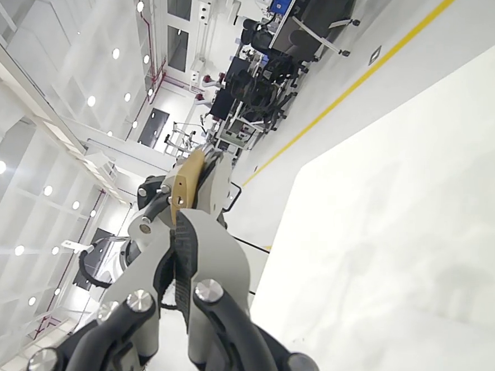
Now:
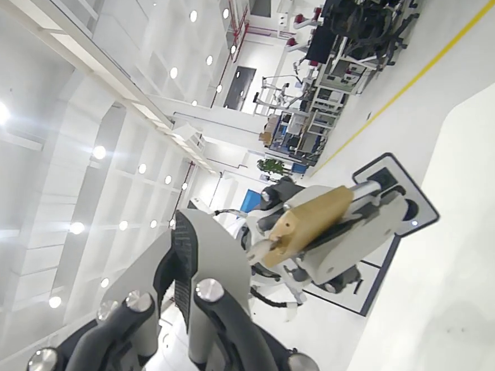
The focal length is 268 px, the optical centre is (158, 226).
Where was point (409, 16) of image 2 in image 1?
[289, 93]
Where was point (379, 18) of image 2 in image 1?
[268, 91]
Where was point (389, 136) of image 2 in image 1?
[265, 187]
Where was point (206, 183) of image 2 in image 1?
[115, 212]
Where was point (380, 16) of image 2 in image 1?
[268, 89]
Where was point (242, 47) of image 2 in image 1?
[158, 92]
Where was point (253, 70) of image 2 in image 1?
[167, 114]
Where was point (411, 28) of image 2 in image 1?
[290, 103]
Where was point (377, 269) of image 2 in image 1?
hidden
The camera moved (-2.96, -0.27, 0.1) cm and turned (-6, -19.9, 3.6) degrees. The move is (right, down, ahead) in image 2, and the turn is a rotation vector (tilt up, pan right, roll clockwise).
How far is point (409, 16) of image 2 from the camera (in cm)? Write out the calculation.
Match in image 1: (289, 93)
Lens distortion: too large to triangulate
Estimated depth: about 285.6 cm
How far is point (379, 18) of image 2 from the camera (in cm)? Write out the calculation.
Match in image 1: (268, 91)
Lens distortion: too large to triangulate
Estimated depth: about 307.9 cm
